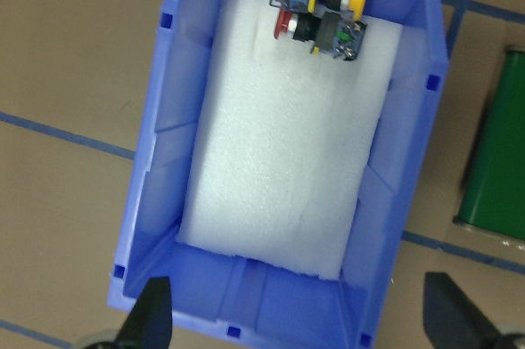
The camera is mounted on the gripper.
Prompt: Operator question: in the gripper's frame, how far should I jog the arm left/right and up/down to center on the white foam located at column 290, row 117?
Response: Right by 1.3 cm, up by 4.9 cm

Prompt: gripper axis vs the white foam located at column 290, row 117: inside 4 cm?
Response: No

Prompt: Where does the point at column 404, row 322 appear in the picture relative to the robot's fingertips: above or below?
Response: Below

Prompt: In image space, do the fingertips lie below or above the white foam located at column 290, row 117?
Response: Below

